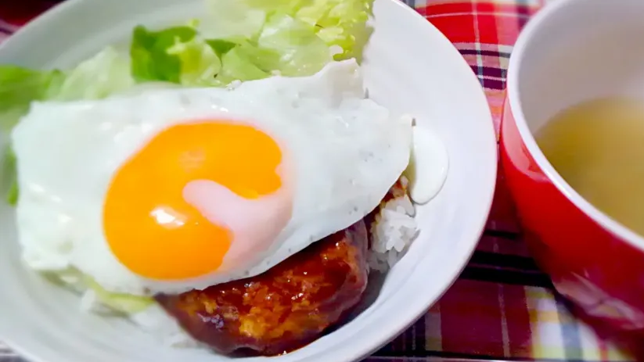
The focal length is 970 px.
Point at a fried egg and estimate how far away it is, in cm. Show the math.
Pixel: (203, 179)
Endpoints: (18, 210), (409, 141)
Apparent size = √((409 − 18)² + (210 − 141)²) = 397 px
Actual size ≈ 11.0 cm
Depth = focal length × actual size / apparent size = 970 × 11.0 / 397 = 26.9 cm
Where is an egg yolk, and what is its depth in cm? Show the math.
Pixel: (190, 217)
Endpoints: (109, 242), (281, 156)
Apparent size = √((281 − 109)² + (242 − 156)²) = 192 px
Actual size ≈ 5.2 cm
Depth = focal length × actual size / apparent size = 970 × 5.2 / 192 = 26.3 cm
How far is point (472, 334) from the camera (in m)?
0.274
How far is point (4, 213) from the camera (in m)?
0.273
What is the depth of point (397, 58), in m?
0.299
